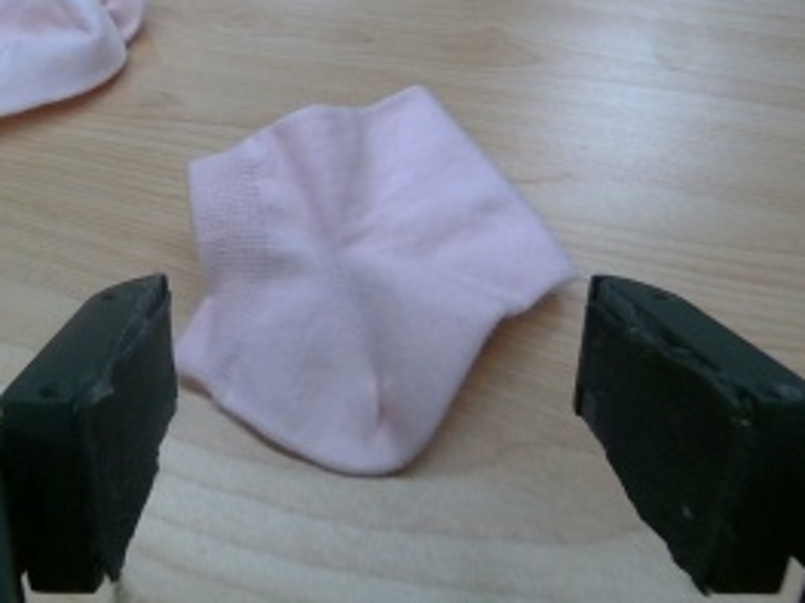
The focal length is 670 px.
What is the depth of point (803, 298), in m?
0.183
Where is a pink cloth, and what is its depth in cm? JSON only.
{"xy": [374, 246], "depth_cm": 17.4}
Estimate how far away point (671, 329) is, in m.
0.080
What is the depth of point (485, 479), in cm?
15.7
